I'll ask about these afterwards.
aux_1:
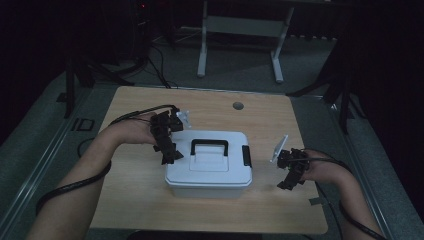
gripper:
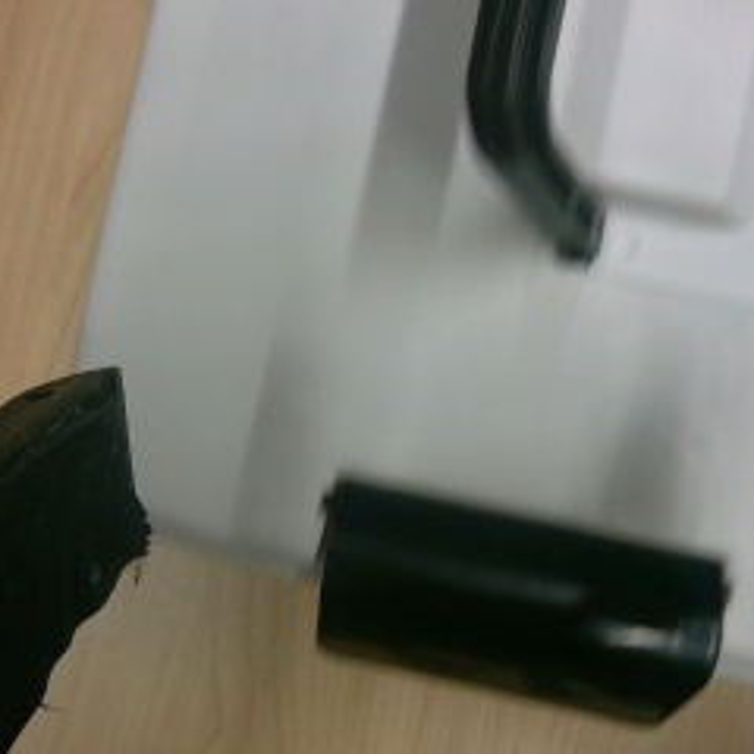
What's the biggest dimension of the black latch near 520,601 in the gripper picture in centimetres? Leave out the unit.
7
